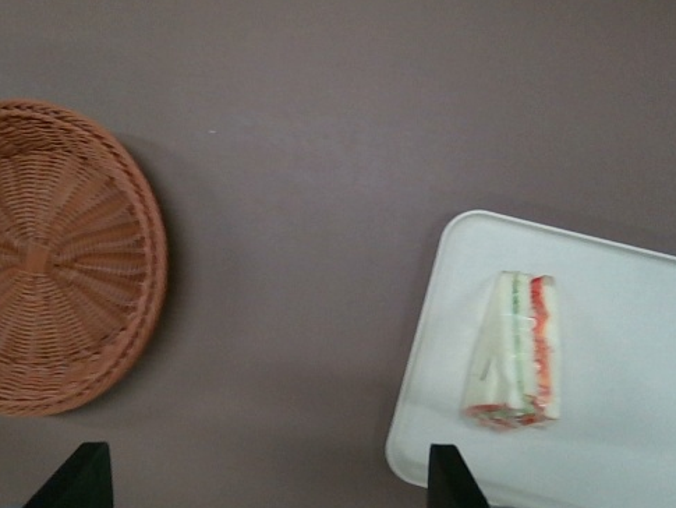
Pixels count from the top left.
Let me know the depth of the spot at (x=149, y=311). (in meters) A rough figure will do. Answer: 0.47 meters.
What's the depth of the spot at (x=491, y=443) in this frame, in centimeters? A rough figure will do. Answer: 51 centimeters.
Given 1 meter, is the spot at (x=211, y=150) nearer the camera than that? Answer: Yes.
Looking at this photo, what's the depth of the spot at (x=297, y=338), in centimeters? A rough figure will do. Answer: 52 centimeters.
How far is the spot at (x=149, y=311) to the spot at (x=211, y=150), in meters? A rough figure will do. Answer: 0.17 meters.
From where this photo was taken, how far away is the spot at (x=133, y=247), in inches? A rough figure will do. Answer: 20 inches.
